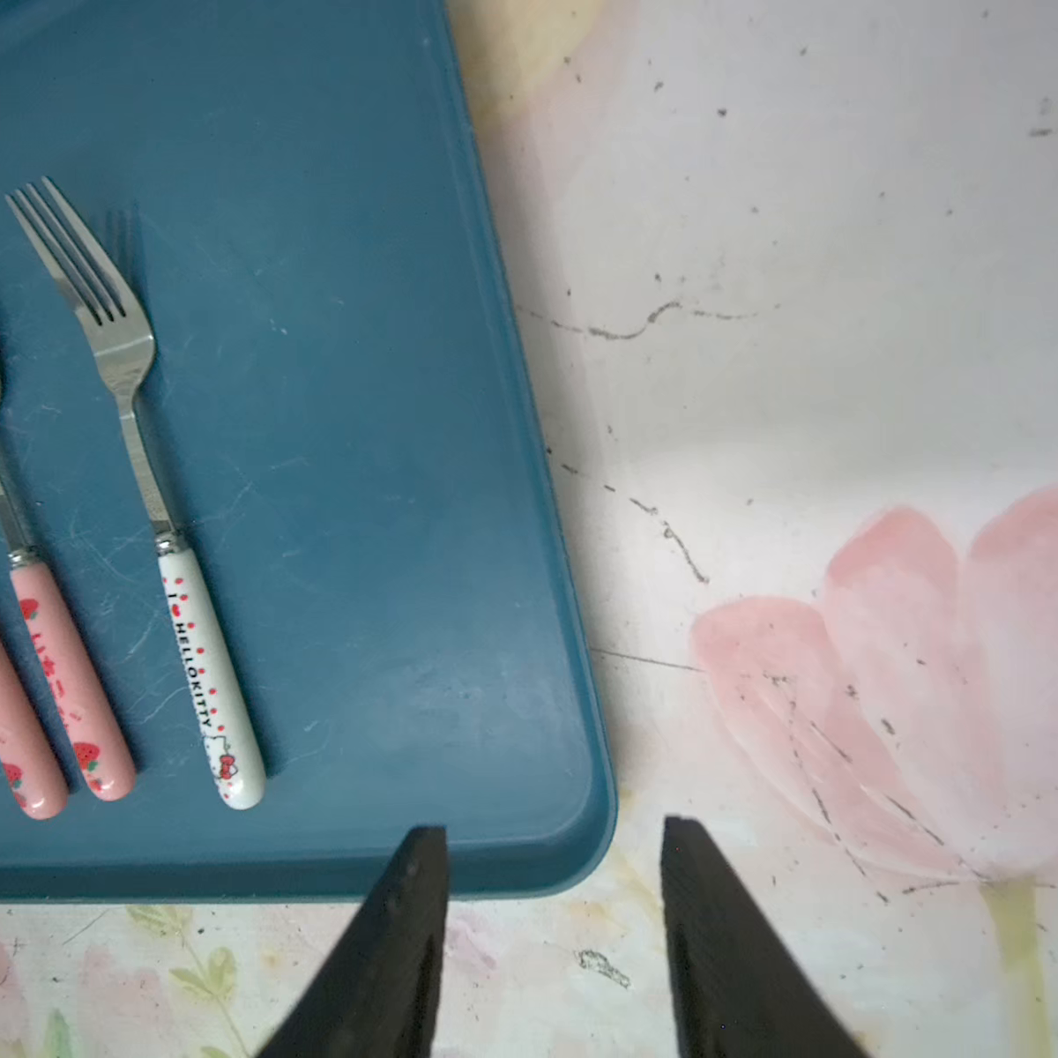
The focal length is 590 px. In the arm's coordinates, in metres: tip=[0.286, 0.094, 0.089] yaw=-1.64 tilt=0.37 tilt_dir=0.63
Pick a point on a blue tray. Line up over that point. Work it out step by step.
Blue tray: at (277, 130)
Going straight down, the gripper lands at: (616, 659)
Offset right in the picture: about -0.093 m
Offset up in the picture: about 0.133 m
Picture right, in the arm's axes = (cos(yaw), sin(yaw)) = (cos(-1.64), sin(-1.64)) = (-0.069, -0.998)
Picture up, in the arm's axes = (-sin(yaw), cos(yaw)) = (0.998, -0.069)
Move = offset right * picture right + offset up * picture up = -0.093 * (-0.069, -0.998) + 0.133 * (0.998, -0.069) = (0.139, 0.084) m
Target = tip + move = (0.286, 0.094) + (0.139, 0.084) = (0.425, 0.178) m
Length of the move = sqrt(0.139^2 + 0.084^2) = 0.162 m
Already lined up (within 0.02 m)? 0.162 >= 0.02, so no
